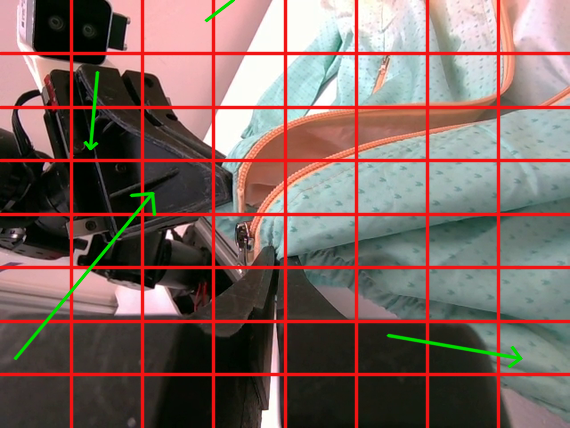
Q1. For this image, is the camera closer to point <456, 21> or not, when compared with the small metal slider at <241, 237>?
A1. No

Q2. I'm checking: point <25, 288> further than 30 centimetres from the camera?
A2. Yes

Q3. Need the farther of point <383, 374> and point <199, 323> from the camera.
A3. point <199, 323>

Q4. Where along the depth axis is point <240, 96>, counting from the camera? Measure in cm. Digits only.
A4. 62.8

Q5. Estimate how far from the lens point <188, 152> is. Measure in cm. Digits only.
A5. 17.8

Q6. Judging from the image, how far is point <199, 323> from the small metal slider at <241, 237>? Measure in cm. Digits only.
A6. 8.6

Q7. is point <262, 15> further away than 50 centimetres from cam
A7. Yes

